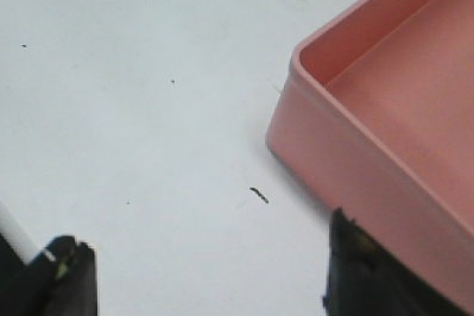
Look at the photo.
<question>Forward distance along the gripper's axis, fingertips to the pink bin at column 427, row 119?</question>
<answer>Approximately 30.8 cm</answer>
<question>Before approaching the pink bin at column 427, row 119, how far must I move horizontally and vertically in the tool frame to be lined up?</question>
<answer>Right: 16.4 cm, down: 8.5 cm</answer>
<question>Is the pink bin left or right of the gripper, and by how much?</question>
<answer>Right: 16.4 cm</answer>
